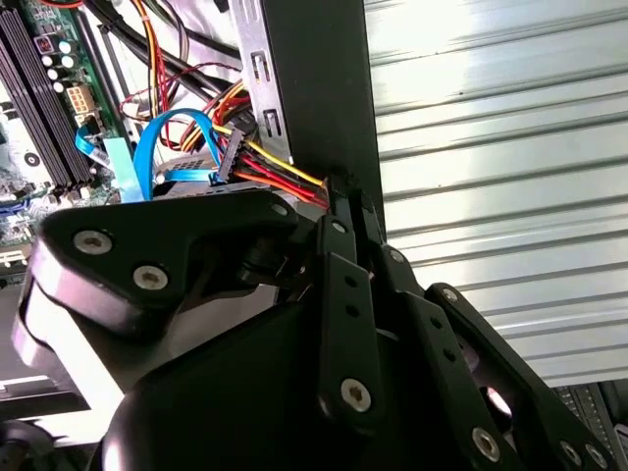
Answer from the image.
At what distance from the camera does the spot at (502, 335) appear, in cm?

44.2 cm

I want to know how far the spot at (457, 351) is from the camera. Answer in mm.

88 mm

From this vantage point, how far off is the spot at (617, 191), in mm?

360 mm

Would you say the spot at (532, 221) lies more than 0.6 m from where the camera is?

no

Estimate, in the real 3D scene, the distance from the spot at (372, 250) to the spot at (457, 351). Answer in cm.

5.1 cm

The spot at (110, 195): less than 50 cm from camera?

yes

